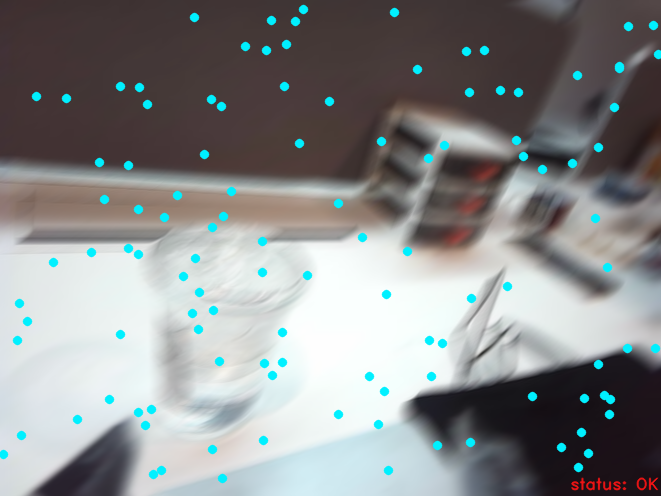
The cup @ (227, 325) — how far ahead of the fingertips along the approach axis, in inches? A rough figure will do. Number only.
6
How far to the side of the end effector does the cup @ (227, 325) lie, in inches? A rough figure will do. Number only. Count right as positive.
-2
